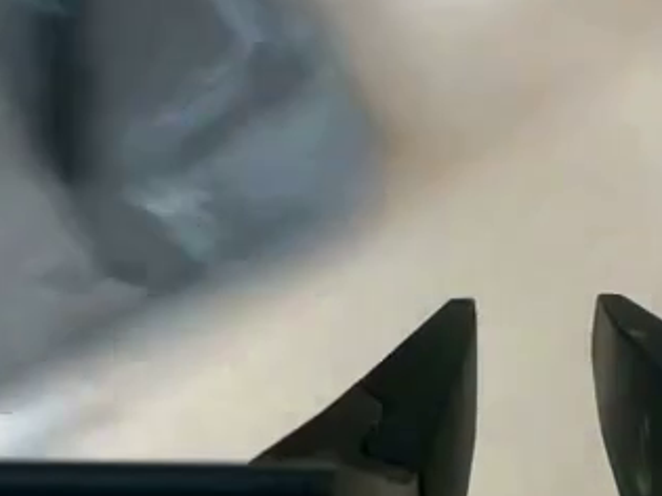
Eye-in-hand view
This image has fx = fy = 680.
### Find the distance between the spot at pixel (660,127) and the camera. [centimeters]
about 22.0 centimeters

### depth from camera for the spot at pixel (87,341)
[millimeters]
about 285 millimeters

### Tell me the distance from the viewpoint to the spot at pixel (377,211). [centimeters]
about 24.9 centimeters

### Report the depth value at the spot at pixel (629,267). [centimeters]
about 23.2 centimeters

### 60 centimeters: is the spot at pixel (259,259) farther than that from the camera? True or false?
false

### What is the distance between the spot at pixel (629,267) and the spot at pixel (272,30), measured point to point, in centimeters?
about 15.4 centimeters

